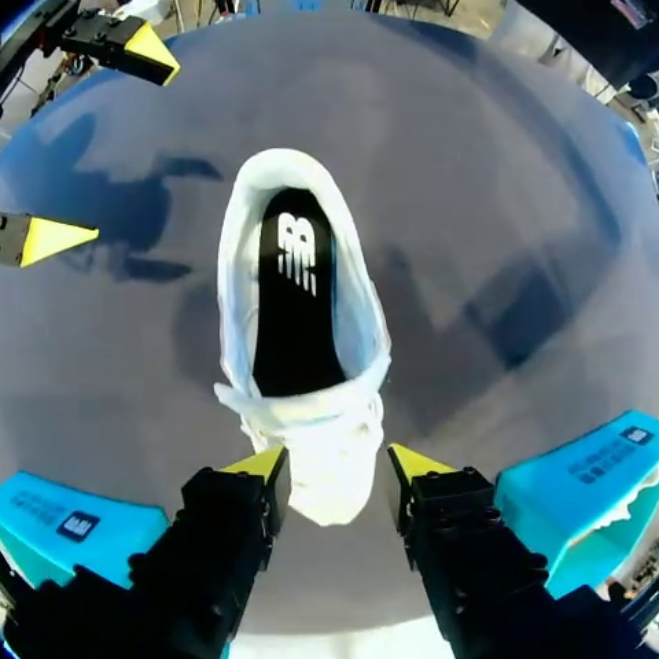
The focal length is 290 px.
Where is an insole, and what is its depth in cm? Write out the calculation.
Pixel: (294, 363)
Endpoints: (259, 294), (331, 289)
Apparent span = √((331 - 259)² + (294 - 289)²) = 72 px
True span ≈ 5.3 cm
Distance = focal length · true span / apparent span = 290 · 5.3 / 72 = 21.3 cm
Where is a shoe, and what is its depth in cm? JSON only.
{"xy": [304, 330], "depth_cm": 21.4}
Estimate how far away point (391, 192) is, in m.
0.245
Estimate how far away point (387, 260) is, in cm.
25.1
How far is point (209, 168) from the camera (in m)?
0.226
